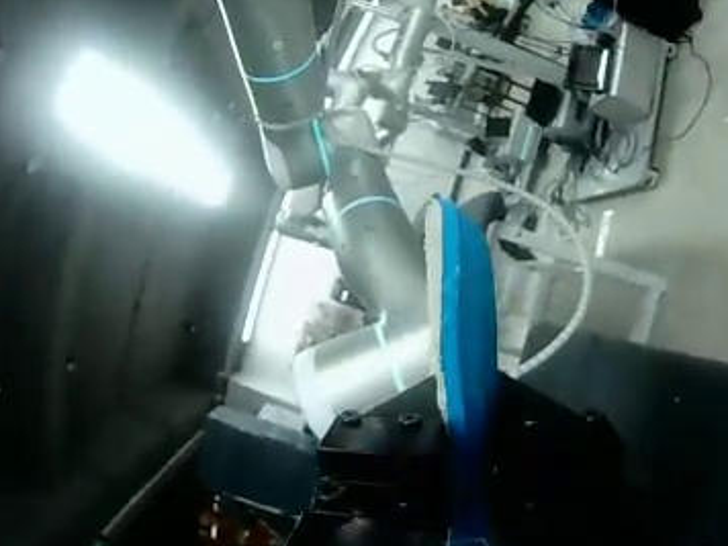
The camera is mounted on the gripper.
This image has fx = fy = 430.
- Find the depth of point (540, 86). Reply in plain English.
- Around 2.00 meters.
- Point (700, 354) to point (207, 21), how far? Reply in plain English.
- Roughly 3.88 meters in a straight line.
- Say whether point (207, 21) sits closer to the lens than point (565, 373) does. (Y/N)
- N
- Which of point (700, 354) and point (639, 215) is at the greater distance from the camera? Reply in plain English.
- Point (639, 215) is deeper.
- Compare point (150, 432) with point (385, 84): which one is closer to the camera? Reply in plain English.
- Point (385, 84), I think.
